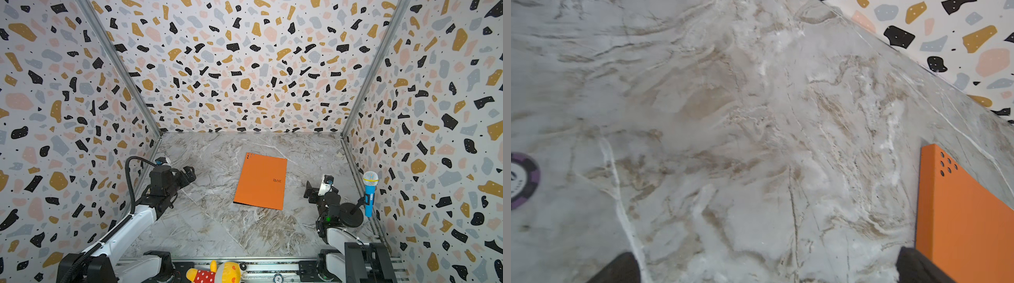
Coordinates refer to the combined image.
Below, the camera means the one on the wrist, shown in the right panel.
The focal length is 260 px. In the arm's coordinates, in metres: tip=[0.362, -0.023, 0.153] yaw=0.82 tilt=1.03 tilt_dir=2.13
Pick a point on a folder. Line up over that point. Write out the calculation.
Folder: pixel (981, 249)
Where the gripper would land: (694, 273)
Gap right in the image ≈ 0.363 m
Gap up in the image ≈ 0.023 m
Image right, in the arm's axes = (cos(yaw), sin(yaw)) = (cos(0.82), sin(0.82)) = (0.682, 0.731)
Image up, in the arm's axes = (-sin(yaw), cos(yaw)) = (-0.731, 0.682)
Move = gap right · image right + gap up · image up = 0.363 · (0.682, 0.731) + 0.023 · (-0.731, 0.682) = (0.231, 0.281) m
Target = tip + move = (0.362, -0.023) + (0.231, 0.281) = (0.593, 0.258) m
Length of the move = √(0.231² + 0.281²) = 0.364 m
Already lined up (within 0.02 m)? 0.364 ≥ 0.02, so no
